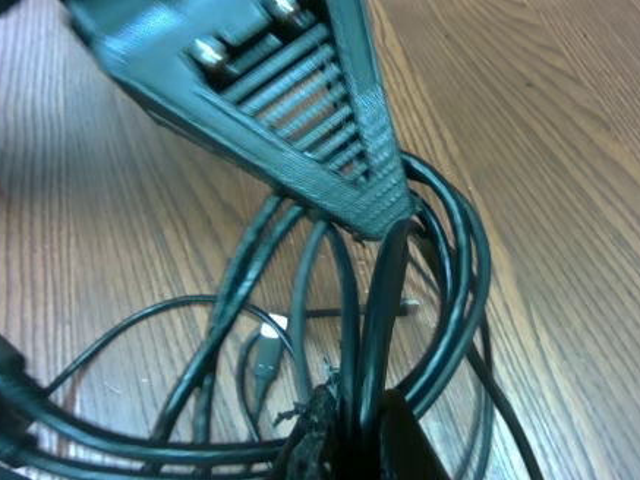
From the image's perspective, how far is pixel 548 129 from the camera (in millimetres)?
344

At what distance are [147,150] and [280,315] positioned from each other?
0.17 m

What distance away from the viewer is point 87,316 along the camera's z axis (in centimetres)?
32.6

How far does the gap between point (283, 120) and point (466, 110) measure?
0.921 ft

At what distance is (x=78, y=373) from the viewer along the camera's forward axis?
30.9 cm

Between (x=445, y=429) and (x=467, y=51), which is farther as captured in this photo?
(x=467, y=51)

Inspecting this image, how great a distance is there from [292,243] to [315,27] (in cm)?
22.0

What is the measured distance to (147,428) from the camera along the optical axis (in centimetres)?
29.0

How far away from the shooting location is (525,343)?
28.0 cm

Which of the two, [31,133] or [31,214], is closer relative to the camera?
[31,214]

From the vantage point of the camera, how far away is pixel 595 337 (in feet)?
0.90

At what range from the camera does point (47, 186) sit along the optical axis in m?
0.38

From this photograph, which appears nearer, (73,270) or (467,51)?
(73,270)

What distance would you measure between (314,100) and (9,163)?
36.1cm

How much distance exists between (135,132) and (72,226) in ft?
0.29

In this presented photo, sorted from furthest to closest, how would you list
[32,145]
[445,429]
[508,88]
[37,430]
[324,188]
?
[32,145] → [508,88] → [37,430] → [445,429] → [324,188]

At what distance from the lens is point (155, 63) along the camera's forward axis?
106mm

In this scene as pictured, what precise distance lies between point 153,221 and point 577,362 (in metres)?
0.30

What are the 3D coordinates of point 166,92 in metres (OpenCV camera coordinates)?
(-0.033, -0.032, 0.108)

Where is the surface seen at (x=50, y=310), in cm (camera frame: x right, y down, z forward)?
(-17.5, 4.7, 33.1)

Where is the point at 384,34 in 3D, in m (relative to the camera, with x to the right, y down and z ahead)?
(0.057, -0.179, 0.407)

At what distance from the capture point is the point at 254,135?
0.378 ft

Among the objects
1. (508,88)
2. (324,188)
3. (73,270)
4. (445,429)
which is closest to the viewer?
(324,188)
